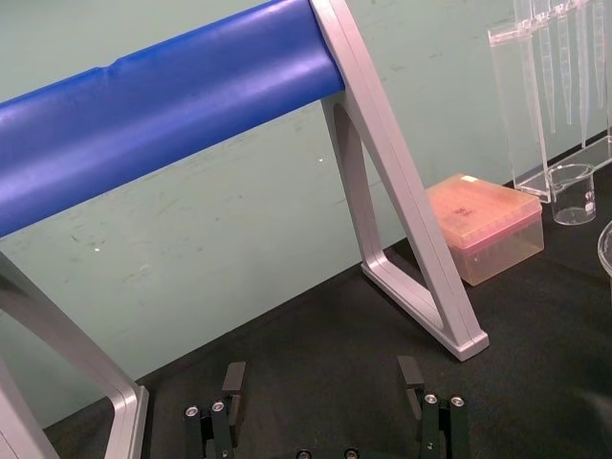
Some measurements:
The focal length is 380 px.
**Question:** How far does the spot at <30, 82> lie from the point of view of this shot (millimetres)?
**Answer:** About 520 millimetres.

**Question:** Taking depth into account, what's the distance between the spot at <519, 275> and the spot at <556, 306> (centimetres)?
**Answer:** About 4.4 centimetres.

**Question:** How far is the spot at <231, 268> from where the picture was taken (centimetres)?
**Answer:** About 68.2 centimetres.

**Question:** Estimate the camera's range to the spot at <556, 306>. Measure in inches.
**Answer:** About 10.7 inches.

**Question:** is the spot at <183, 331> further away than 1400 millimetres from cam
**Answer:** Nope.

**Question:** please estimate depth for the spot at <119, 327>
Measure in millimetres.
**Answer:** About 668 millimetres.

